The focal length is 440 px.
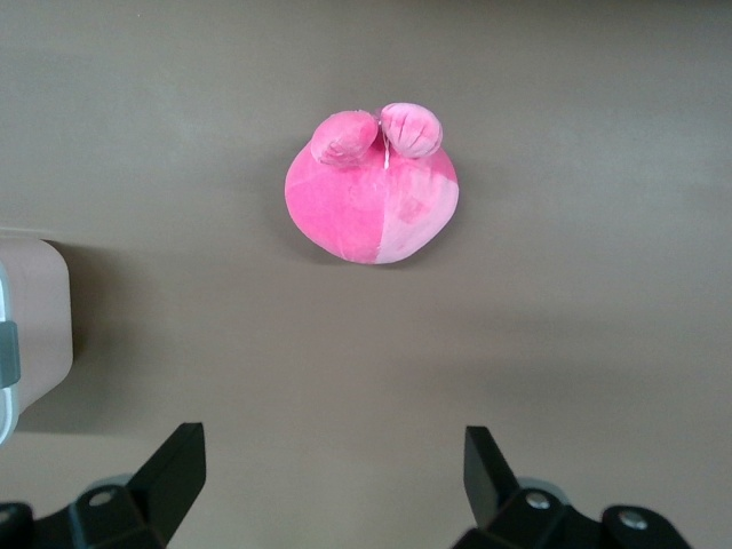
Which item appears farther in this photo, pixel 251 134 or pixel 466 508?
pixel 466 508

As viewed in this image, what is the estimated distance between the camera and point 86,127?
1.730ft

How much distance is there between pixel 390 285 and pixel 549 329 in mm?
217

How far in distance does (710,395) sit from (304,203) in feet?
1.964

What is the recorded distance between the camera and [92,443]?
1.934 feet

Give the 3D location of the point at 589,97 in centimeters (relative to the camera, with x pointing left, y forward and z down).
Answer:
(-26.8, 53.4, -21.7)

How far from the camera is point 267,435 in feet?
1.944

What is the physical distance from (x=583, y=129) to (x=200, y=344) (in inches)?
21.75

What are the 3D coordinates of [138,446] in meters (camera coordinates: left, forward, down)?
(0.310, 0.592, 0.230)

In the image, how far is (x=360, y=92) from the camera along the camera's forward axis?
1.732 ft

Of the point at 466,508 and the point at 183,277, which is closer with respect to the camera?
the point at 183,277

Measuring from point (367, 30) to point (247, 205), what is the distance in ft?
0.827

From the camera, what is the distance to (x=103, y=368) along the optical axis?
57.4cm

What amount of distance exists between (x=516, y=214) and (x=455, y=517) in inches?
16.76

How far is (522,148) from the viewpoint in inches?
21.33

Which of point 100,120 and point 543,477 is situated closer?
point 100,120

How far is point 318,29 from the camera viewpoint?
1.694 ft

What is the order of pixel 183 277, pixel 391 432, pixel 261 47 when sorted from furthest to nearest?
pixel 391 432
pixel 183 277
pixel 261 47

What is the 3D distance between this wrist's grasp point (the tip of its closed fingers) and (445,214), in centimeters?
34.1

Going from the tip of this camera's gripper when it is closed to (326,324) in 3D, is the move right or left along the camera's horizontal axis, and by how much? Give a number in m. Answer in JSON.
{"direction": "left", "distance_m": 0.044}

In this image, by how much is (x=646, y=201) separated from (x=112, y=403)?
0.739 metres

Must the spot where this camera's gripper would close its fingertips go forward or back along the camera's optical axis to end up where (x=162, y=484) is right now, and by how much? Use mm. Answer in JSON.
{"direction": "back", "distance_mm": 43}

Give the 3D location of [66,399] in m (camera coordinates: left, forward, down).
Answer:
(0.399, 0.579, 0.163)

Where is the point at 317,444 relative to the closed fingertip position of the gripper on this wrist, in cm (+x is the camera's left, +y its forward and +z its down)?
(5.9, 43.2, 16.7)

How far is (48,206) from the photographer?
540mm

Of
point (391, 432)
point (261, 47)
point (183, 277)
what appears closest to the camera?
point (261, 47)

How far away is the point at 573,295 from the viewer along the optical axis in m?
0.571
